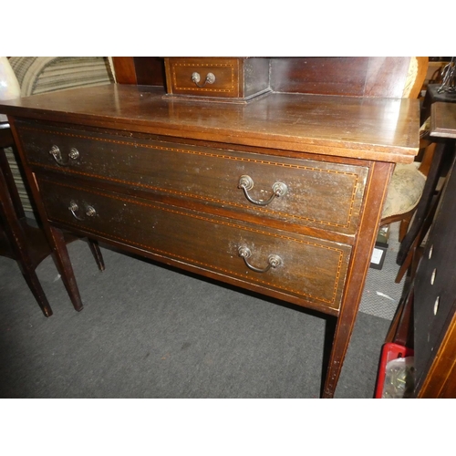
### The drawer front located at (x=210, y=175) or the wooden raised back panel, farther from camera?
The wooden raised back panel.

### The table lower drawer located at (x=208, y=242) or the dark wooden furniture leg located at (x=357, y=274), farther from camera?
The table lower drawer.

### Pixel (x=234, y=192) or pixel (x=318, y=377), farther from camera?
Pixel (x=318, y=377).

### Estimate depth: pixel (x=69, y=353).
156 cm.

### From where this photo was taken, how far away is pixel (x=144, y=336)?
162 cm.

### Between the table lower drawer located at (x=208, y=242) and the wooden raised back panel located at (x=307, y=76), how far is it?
61 cm.

